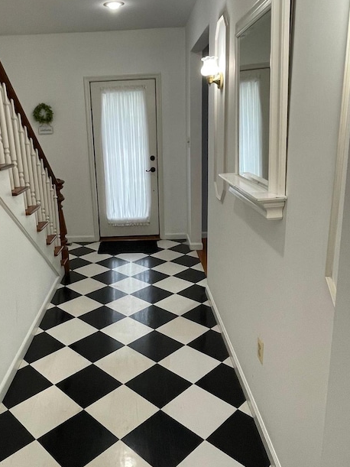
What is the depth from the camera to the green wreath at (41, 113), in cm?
450.8
